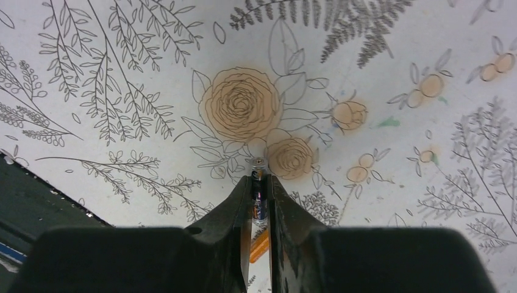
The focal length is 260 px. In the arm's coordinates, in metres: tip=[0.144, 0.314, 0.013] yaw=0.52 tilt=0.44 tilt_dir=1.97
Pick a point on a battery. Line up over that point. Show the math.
Battery: at (259, 165)
Going straight down, the gripper lands at: (259, 179)
Error right in the picture ≈ 0.000 m
Error up in the picture ≈ 0.008 m
Picture right, in the arm's axes = (cos(yaw), sin(yaw)) = (cos(0.52), sin(0.52)) = (0.868, 0.497)
Picture up, in the arm's axes = (-sin(yaw), cos(yaw)) = (-0.497, 0.868)
Move = error right × picture right + error up × picture up = 0.000 × (0.868, 0.497) + 0.008 × (-0.497, 0.868) = (-0.004, 0.007) m
Goal = tip + move = (0.144, 0.314) + (-0.004, 0.007) = (0.140, 0.321) m
Distance to move = √((-0.004)² + 0.007²) = 0.008 m
Lined up before the move (within 0.02 m)? 0.008 < 0.02, so yes
